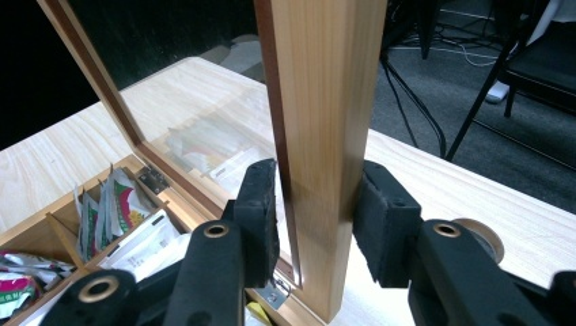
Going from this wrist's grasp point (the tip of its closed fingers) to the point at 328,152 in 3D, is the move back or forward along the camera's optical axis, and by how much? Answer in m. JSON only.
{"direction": "back", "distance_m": 0.040}

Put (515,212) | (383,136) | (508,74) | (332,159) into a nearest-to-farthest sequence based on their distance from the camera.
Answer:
(332,159), (515,212), (383,136), (508,74)

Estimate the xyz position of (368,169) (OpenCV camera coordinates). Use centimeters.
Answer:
(2.6, 0.2, 9.3)

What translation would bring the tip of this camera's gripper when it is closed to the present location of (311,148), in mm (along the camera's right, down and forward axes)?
(-3, -10, -37)

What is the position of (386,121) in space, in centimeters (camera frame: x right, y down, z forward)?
(45.3, -18.8, 135.0)

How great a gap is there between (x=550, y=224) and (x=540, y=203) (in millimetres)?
25

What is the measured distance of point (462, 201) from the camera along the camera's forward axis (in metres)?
0.301

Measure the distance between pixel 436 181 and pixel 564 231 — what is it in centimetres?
11.4

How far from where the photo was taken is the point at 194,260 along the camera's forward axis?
5.8 centimetres

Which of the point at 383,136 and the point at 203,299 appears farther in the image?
the point at 383,136

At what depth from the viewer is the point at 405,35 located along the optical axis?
1876 millimetres

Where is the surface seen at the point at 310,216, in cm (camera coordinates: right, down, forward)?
(0.7, 1.7, 9.5)

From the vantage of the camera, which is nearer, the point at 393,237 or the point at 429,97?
the point at 393,237

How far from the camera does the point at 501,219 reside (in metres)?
0.284

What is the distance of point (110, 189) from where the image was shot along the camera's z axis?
239 mm

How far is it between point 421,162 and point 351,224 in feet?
0.922

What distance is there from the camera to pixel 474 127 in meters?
1.270

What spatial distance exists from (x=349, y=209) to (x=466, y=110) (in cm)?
152.0

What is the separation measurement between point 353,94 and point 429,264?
0.133 feet

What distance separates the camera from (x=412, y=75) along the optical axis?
1593mm

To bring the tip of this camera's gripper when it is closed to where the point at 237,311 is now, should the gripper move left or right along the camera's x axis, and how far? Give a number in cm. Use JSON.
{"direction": "left", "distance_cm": 1.7}

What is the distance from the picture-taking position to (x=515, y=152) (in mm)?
1158

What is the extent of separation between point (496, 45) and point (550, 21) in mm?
385

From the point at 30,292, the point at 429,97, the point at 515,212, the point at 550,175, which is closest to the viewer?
the point at 30,292

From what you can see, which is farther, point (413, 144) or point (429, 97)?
point (429, 97)

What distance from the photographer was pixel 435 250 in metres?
0.063

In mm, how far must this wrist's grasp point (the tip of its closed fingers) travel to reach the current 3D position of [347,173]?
36
